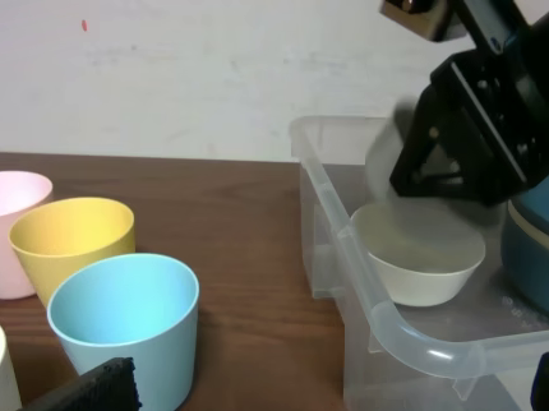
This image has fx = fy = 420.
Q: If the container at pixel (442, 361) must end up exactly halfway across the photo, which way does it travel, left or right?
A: left
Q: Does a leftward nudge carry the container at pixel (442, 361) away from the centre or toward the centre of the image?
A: toward the centre
